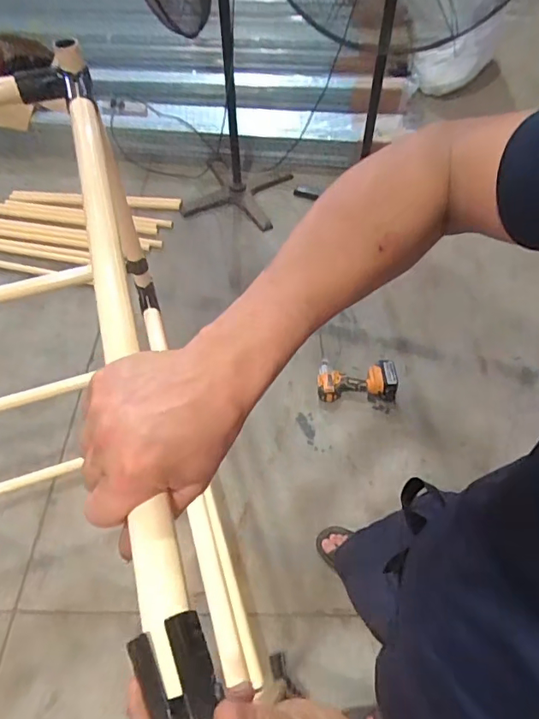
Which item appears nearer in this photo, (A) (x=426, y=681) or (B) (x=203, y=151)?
(A) (x=426, y=681)

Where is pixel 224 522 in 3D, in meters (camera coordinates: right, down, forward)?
(-0.129, 0.467, 1.431)

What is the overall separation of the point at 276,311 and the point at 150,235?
2020 mm

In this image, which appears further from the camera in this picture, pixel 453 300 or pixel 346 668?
pixel 453 300

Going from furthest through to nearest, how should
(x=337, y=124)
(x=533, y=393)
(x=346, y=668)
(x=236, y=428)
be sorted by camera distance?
(x=337, y=124) → (x=533, y=393) → (x=346, y=668) → (x=236, y=428)

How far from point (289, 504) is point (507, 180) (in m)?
1.275

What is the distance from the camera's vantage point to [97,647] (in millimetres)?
1257

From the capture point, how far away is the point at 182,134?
2.680 metres

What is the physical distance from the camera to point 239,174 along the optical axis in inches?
107.18

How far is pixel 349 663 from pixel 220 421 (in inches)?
48.03

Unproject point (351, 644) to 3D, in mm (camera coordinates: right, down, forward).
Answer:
(210, 731, 1282)

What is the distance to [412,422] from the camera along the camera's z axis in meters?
1.613

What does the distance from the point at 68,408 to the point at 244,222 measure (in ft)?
3.610

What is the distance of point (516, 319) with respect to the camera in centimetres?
203.1

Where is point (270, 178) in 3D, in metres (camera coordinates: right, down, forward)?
(0.007, -0.956, 2.637)

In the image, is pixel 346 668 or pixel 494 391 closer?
pixel 346 668

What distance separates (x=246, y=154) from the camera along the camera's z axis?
8.703 feet

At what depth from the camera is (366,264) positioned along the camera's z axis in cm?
35.3

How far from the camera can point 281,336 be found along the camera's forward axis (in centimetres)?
33.6

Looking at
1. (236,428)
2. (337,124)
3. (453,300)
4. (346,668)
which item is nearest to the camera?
(236,428)

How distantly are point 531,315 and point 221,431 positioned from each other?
2043 millimetres

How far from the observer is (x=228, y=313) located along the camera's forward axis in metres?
0.353

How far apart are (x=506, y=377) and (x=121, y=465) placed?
1.734 metres
